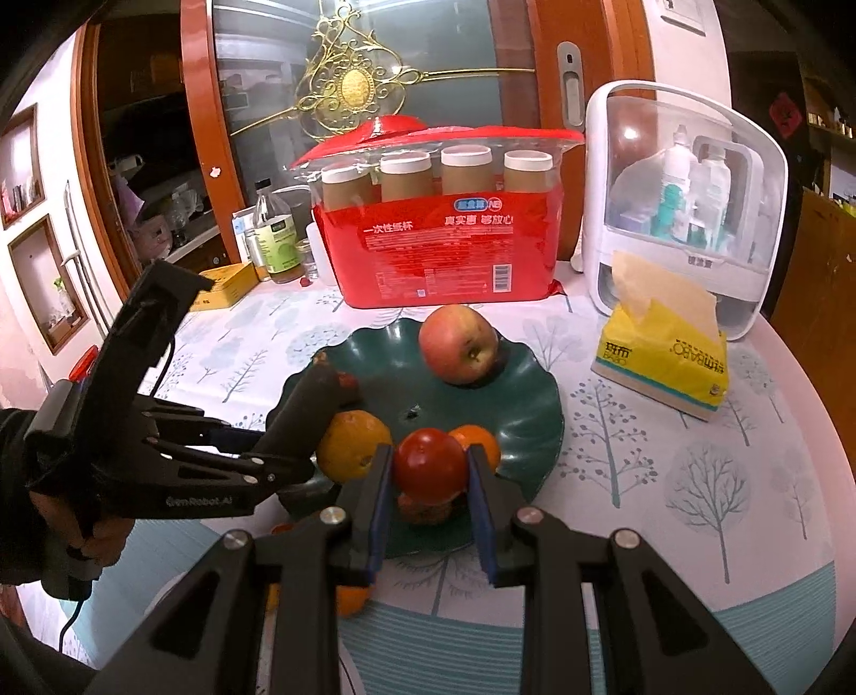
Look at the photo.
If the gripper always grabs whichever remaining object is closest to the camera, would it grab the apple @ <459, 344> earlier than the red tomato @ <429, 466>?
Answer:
No.
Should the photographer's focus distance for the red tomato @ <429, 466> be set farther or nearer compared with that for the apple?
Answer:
Nearer.
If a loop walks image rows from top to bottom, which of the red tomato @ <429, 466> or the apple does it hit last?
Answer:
The red tomato.
